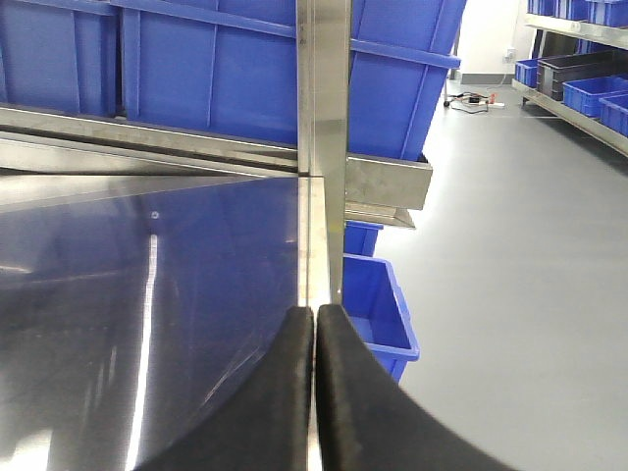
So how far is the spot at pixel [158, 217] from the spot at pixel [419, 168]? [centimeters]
37.4 centimeters.
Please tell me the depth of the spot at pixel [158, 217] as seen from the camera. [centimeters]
52.7 centimeters.
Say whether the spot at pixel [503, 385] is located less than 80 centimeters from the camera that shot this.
No.
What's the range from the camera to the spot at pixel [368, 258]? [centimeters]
124.7 centimeters.
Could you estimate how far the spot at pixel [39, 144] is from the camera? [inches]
25.2 inches.
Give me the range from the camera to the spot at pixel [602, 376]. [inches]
55.4 inches.
